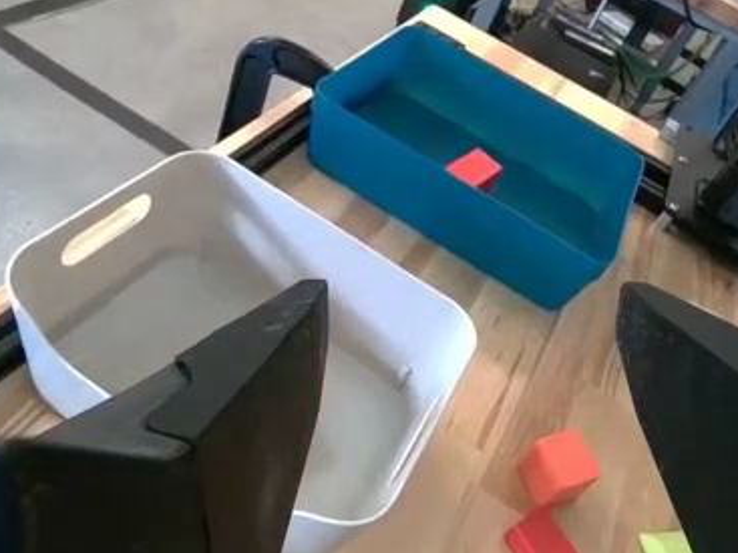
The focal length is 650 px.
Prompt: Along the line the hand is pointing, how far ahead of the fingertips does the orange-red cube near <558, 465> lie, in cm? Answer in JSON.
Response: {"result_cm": 19}

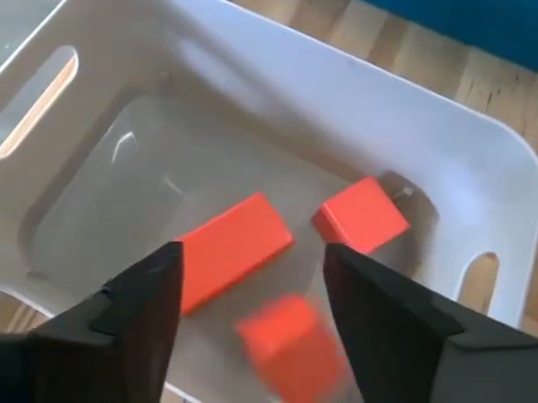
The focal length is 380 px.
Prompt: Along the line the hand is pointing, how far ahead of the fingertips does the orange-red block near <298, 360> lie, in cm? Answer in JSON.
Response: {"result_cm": 3}

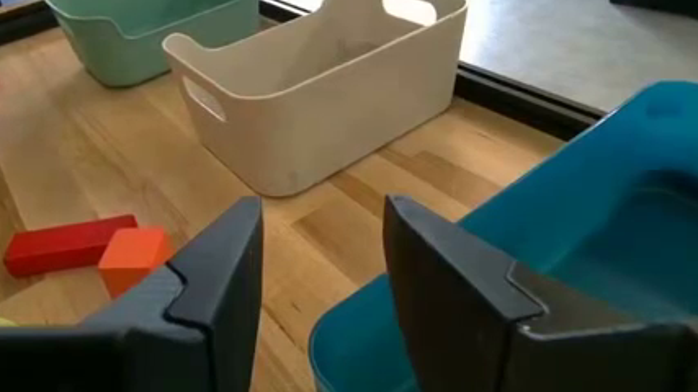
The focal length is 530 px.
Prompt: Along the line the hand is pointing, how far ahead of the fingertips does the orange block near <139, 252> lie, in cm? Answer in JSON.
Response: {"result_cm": 14}

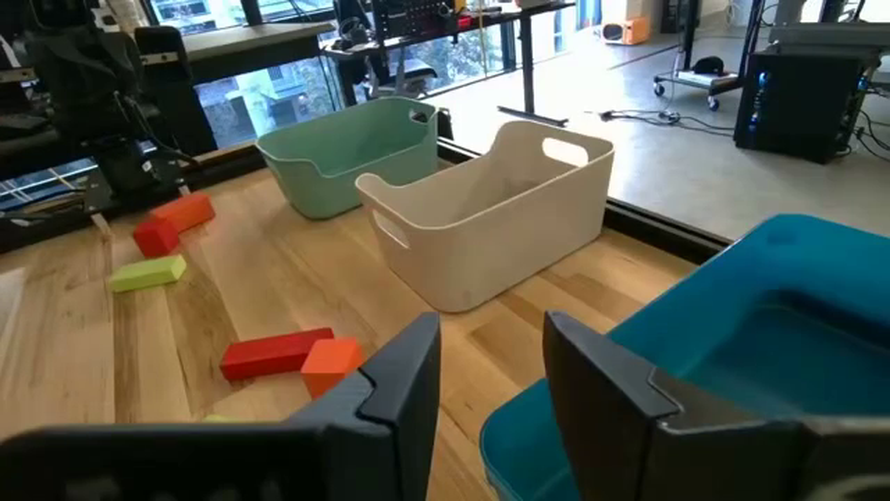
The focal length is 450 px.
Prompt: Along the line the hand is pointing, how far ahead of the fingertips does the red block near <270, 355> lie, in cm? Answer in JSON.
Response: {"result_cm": 17}

